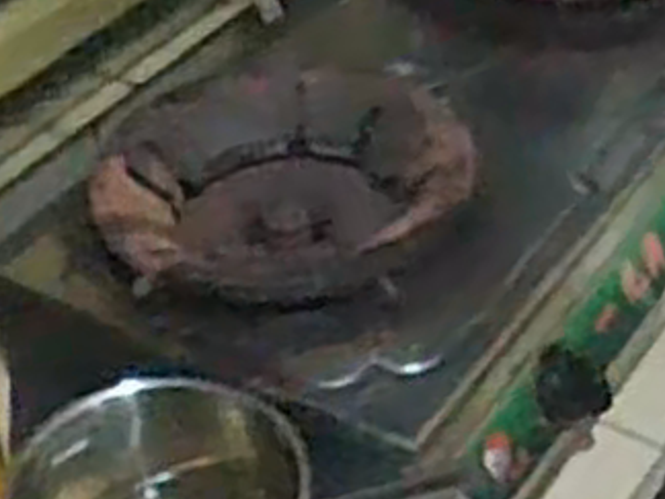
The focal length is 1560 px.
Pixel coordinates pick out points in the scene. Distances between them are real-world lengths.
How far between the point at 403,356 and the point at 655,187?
243 mm

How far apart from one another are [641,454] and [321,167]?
295mm

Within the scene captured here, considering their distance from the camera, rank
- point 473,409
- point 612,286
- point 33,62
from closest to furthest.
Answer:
point 473,409 → point 612,286 → point 33,62

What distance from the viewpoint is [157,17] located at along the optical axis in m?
1.39

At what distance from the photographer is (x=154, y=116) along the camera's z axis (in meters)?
1.09

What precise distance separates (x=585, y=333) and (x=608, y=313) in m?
0.03

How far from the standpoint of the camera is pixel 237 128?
1100mm

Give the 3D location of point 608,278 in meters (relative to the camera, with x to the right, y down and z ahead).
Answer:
(0.184, 0.019, 1.046)

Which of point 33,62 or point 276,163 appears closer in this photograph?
point 276,163

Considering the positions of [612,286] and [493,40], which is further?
[493,40]

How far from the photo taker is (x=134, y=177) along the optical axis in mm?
1075

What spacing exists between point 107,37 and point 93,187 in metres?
0.36

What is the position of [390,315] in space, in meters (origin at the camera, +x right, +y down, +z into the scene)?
(0.037, 0.041, 0.977)

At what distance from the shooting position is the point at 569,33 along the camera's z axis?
126.2 centimetres

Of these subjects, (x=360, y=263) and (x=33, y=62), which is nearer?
(x=360, y=263)

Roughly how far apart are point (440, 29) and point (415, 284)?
1.276 feet

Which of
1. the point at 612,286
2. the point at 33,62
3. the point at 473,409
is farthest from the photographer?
the point at 33,62

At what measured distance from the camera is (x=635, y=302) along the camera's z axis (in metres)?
1.08

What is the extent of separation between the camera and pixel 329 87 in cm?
111.0

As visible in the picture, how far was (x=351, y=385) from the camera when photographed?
976 millimetres

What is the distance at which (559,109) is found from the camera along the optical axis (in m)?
1.26

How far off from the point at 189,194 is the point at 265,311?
0.414 ft

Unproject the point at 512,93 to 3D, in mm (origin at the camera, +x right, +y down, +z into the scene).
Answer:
(146, -127, 1277)
